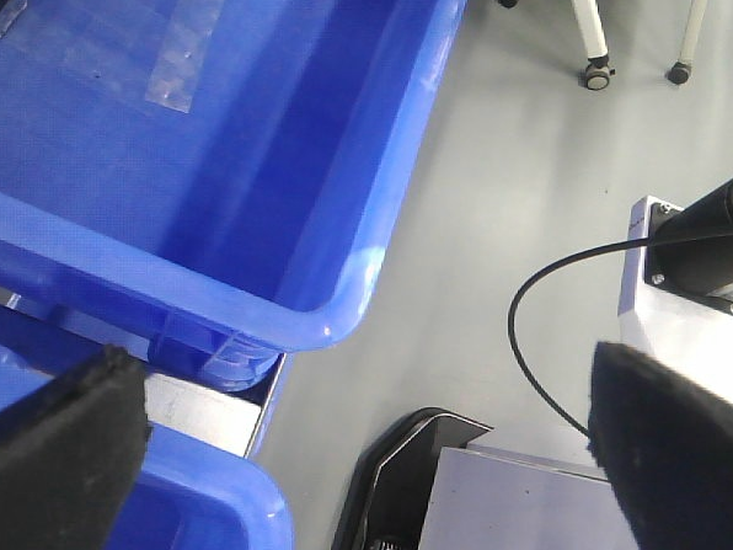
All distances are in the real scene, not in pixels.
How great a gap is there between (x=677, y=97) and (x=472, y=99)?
0.574 metres

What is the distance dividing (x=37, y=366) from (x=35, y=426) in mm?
271

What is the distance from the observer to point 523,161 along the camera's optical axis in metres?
1.395

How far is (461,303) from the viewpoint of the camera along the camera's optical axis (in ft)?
4.054

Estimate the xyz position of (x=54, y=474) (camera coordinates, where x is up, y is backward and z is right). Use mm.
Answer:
(-28, -87, -44)

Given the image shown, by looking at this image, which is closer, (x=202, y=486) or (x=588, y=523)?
(x=202, y=486)

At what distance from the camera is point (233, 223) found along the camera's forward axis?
16.09 inches

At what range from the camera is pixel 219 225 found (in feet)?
1.328

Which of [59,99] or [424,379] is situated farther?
[424,379]

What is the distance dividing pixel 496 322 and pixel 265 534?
1087mm

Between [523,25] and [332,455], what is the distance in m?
1.153

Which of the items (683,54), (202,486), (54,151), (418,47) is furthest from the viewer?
(683,54)

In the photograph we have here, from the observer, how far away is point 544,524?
718 mm

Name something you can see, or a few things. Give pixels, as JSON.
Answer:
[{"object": "black cable", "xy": [518, 351]}]

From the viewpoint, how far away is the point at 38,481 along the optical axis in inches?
3.25

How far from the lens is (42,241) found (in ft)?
0.685

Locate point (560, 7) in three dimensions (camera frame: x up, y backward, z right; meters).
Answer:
(0.700, -1.580, 0.508)

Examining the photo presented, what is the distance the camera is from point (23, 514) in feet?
0.260
